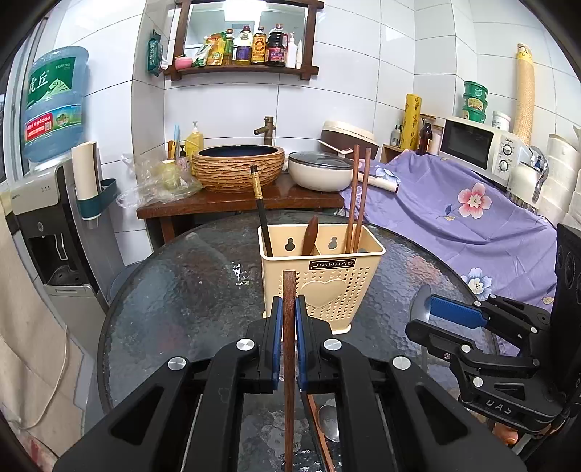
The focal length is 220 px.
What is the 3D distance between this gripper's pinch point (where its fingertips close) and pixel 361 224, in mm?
198

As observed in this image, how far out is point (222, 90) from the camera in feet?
2.899

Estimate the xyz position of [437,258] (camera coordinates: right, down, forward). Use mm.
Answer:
(409, 38, 521)

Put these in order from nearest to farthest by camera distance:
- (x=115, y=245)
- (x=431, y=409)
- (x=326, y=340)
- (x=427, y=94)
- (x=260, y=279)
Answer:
(x=431, y=409)
(x=326, y=340)
(x=260, y=279)
(x=115, y=245)
(x=427, y=94)

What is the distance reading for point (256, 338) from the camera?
3.38 inches

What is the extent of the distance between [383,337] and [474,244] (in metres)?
0.627

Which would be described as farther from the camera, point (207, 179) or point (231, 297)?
point (207, 179)

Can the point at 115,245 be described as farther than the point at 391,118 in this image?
No

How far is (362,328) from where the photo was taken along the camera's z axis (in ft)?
1.093

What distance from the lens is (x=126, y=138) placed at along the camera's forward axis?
1.861 ft

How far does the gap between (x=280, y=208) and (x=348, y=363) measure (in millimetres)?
758

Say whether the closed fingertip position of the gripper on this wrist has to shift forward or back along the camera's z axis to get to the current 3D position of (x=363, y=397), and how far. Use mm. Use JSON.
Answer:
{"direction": "back", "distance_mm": 78}

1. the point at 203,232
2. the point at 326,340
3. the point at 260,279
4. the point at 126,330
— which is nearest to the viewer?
the point at 326,340

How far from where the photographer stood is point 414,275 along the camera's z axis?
45.9cm

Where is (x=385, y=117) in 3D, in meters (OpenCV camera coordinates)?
(0.598, -0.798, 1.141)

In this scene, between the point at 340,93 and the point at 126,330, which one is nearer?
the point at 126,330

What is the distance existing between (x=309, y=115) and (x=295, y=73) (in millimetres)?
254

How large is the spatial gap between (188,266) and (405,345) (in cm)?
43.9

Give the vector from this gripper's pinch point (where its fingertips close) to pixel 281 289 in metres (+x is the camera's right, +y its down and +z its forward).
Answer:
(-0.010, 0.015, 0.114)

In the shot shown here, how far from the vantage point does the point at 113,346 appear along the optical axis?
0.243 metres

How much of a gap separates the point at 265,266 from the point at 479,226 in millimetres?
860

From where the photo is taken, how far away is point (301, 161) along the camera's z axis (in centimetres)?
80.5

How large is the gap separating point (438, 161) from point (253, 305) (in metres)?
1.072

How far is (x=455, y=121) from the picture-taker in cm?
75.0

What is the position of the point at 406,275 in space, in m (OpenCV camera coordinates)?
(0.266, 0.071, 0.457)

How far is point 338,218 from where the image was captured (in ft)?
2.241

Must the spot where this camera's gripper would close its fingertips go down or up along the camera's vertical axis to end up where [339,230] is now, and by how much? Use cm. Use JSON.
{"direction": "up", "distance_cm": 5.4}
